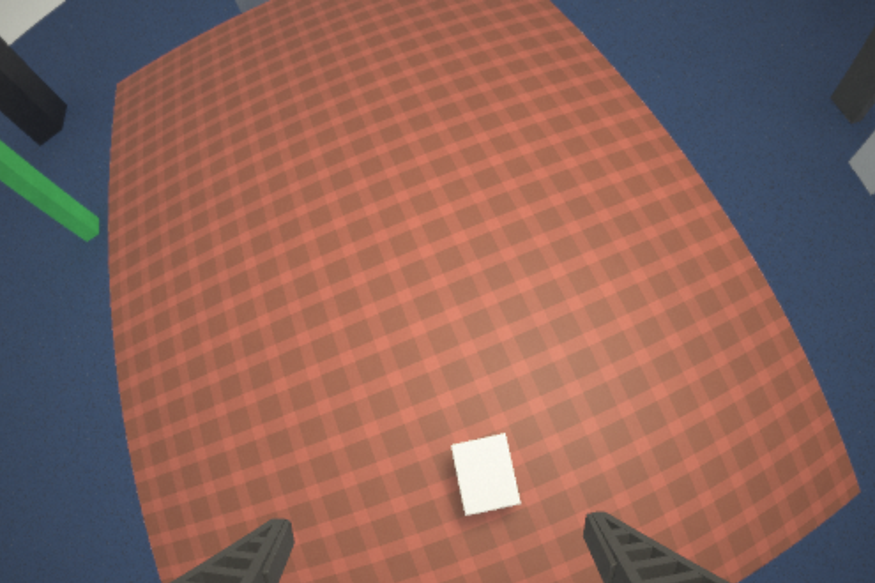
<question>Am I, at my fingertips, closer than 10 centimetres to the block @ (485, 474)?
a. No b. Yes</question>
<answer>a.</answer>
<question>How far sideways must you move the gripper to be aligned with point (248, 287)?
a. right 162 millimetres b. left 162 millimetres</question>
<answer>b.</answer>
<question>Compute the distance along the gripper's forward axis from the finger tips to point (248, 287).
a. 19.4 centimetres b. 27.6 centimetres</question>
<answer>b.</answer>
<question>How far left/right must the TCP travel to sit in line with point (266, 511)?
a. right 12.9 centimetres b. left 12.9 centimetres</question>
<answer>b.</answer>
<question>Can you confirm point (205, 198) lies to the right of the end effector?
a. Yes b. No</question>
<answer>b.</answer>
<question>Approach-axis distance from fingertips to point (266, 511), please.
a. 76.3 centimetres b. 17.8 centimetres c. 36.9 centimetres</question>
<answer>b.</answer>
